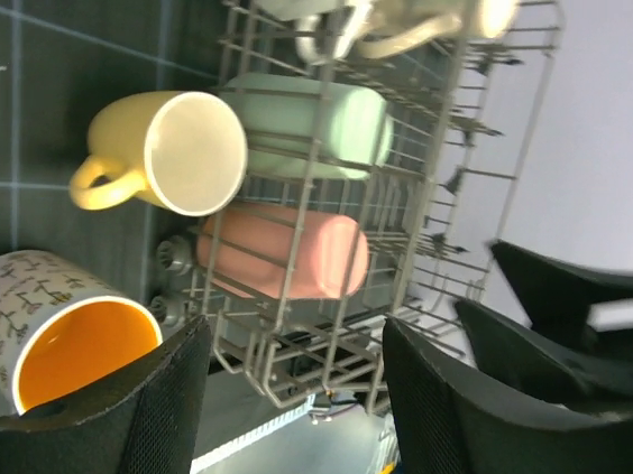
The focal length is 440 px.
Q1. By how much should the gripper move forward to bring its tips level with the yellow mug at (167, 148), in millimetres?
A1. about 213 mm

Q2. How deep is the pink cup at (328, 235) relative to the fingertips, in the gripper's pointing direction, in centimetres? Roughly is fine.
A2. about 13 cm

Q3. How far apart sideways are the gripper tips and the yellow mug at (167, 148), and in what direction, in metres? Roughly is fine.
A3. 0.10 m left

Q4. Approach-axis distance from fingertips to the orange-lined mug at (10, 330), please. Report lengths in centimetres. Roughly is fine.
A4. about 5 cm

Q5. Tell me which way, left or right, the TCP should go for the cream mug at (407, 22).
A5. right

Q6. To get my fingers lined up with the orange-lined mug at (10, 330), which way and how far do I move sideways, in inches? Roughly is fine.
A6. 6 in left

